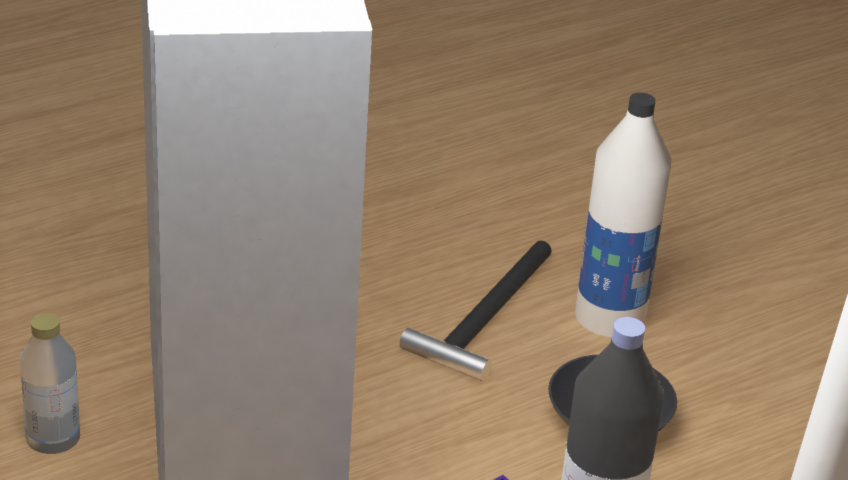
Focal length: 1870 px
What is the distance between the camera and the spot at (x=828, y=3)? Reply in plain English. 10 feet or so.
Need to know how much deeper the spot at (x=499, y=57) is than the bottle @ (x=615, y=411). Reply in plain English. by 3 feet
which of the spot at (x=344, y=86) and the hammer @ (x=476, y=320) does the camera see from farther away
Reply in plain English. It would be the hammer @ (x=476, y=320).
